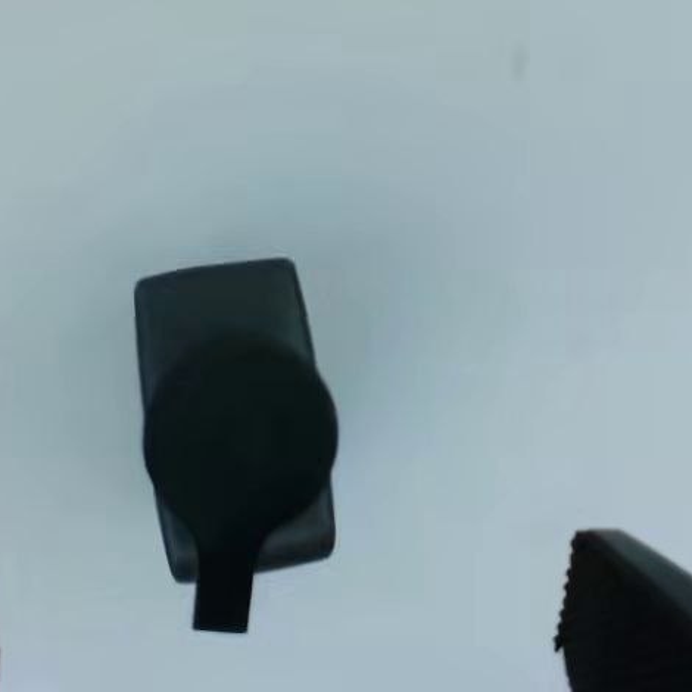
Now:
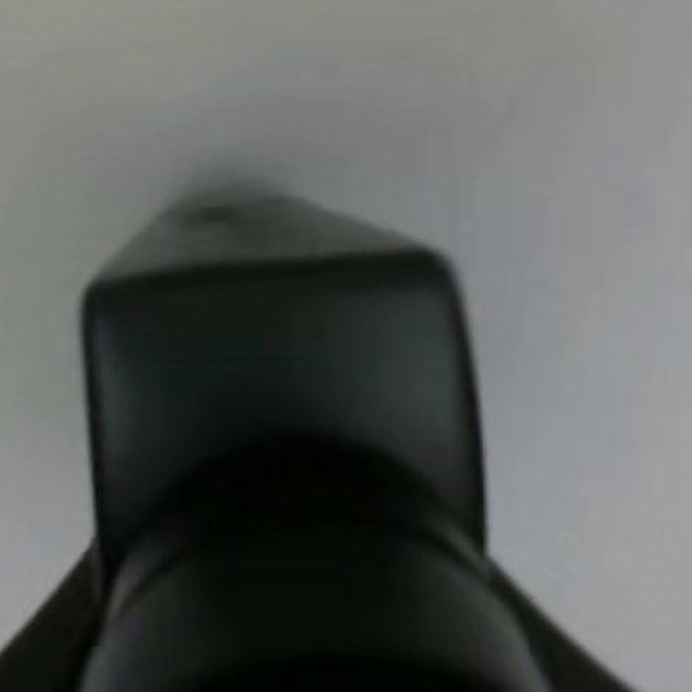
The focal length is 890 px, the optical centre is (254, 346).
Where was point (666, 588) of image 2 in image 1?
[529, 555]
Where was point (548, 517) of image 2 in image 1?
[444, 505]
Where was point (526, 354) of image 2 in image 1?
[418, 395]
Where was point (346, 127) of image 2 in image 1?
[296, 258]
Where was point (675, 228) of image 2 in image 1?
[500, 314]
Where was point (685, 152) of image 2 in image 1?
[500, 268]
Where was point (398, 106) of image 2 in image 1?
[326, 246]
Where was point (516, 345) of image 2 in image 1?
[411, 389]
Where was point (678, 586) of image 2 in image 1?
[537, 553]
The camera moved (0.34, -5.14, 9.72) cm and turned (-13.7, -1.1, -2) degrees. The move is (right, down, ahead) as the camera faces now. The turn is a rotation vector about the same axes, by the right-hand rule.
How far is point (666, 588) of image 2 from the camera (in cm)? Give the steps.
Same point in image 1: (529, 555)
Lens distortion: small
With the camera's turn undone = (529, 555) rotated by (13.7, 1.1, 2) degrees = (536, 349)
Disparity in y = 349 - 588 = -239 px
Pixels from centre = 349 - 346 = 3 px
Depth = (focal length * move down - pixels from centre * move ahead) / disparity = (890 * (-5.14) - 3 * 9.72) / (-239) = (-4574.6 - 29.16) / (-239) = -4603.76 / (-239) = 19.3 cm
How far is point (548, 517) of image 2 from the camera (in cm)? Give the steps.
Same point in image 1: (444, 505)
Lens distortion: small
With the camera's turn undone = (444, 505) rotated by (13.7, 1.1, 2) degrees = (457, 297)
Disparity in y = 297 - 517 = -220 px
Pixels from centre = 297 - 346 = -49 px
Depth = (focal length * move down - pixels from centre * move ahead) / disparity = (890 * (-5.14) - (-49) * 9.72) / (-220) = (-4574.6 - (-476.28)) / (-220) = -4098.32 / (-220) = 18.6 cm
